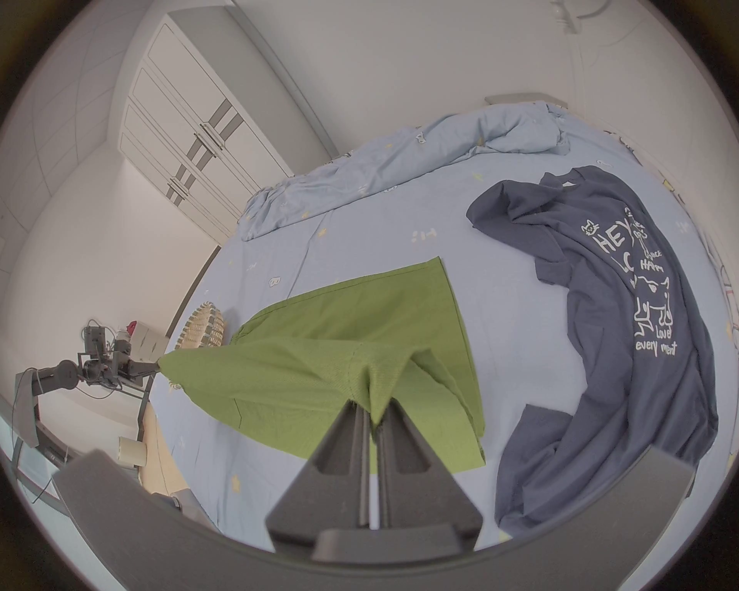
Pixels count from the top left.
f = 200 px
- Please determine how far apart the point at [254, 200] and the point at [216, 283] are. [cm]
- Somewhere around 52.3 cm.
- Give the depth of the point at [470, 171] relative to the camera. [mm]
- Approximately 428 mm.
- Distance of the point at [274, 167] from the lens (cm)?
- It's about 106.6 cm away.
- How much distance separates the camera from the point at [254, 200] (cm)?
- Maybe 96.7 cm.
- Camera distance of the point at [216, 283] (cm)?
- About 77.8 cm from the camera.
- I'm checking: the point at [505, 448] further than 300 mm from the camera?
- No
